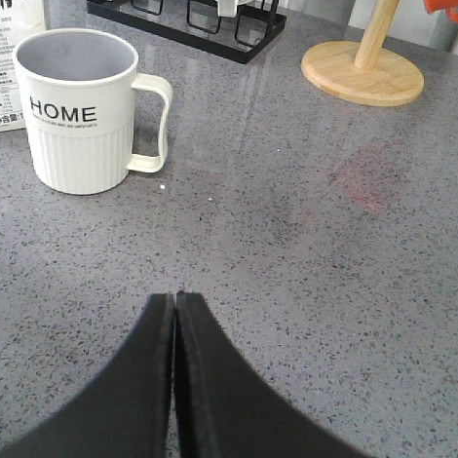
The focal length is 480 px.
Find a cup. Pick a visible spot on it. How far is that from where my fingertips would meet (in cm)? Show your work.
Where the fingertips would meet: at (185, 344), depth ~ 11.7 cm
Cup: at (95, 161), depth ~ 34.0 cm
Ahead = object depth - fingertip depth = 34.0 - 11.7 = 22.3 cm
Right of the fingertips ~ -5.8 cm
Down from the fingertips ~ -6.8 cm
Distance = sqrt(ahead**2 + right**2 + down**2) = sqrt(22.3**2 + (-5.8)**2 + (-6.8)**2) = 24.0 cm
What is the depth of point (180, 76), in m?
0.504
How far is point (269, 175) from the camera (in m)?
0.398
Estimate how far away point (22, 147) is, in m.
0.398
